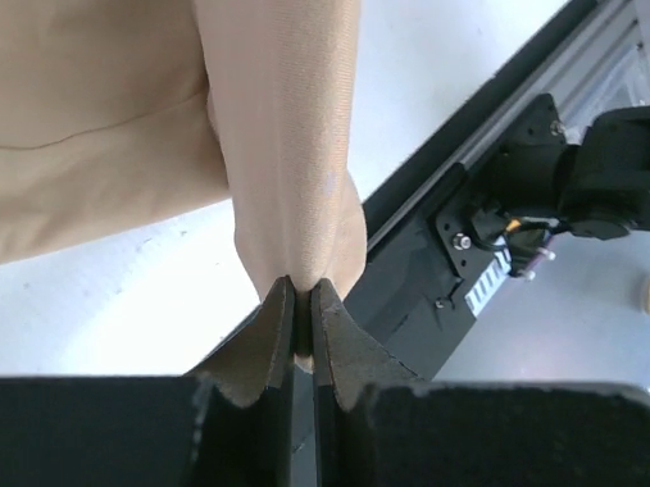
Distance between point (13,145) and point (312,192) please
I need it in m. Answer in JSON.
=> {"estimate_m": 0.180}
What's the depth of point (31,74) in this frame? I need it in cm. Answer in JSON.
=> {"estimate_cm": 22.9}
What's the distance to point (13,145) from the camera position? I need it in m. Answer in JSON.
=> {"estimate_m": 0.228}
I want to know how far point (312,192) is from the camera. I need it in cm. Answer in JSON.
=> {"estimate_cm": 12.4}
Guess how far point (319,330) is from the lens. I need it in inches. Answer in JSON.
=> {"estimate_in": 4.0}
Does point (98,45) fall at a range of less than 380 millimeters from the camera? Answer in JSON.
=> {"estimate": true}
